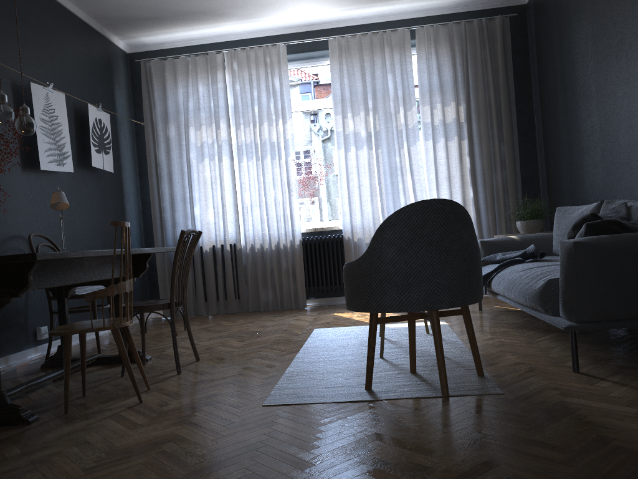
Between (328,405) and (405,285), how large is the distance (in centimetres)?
59

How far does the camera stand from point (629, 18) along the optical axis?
354 cm

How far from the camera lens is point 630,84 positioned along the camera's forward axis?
11.8ft

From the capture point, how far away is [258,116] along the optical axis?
5781mm

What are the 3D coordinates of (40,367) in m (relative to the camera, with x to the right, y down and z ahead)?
(-1.86, 0.79, 3.69)

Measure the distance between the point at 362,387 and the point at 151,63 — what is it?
478 centimetres

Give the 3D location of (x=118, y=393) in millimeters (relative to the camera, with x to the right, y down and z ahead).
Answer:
(-1005, 729, 2772)

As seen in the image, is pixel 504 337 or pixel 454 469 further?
pixel 504 337

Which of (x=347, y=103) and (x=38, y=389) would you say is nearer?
(x=38, y=389)

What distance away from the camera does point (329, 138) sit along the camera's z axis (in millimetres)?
6132

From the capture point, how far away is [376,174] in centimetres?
570

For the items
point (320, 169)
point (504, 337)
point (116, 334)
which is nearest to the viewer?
point (116, 334)

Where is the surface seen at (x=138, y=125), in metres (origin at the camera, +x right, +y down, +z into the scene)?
(-2.01, -1.36, 6.14)

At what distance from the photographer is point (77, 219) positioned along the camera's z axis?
483 centimetres

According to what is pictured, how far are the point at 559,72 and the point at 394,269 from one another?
357cm

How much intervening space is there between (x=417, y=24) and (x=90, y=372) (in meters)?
4.63

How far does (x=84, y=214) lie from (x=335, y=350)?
9.32 feet

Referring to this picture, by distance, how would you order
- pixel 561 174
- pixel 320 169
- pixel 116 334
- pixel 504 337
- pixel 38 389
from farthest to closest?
1. pixel 320 169
2. pixel 561 174
3. pixel 504 337
4. pixel 38 389
5. pixel 116 334

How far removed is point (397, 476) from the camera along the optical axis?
5.07 feet

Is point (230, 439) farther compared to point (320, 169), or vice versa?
point (320, 169)

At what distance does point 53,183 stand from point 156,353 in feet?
5.82

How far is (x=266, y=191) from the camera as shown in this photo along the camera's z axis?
5.78 metres

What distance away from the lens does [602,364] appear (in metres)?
2.57
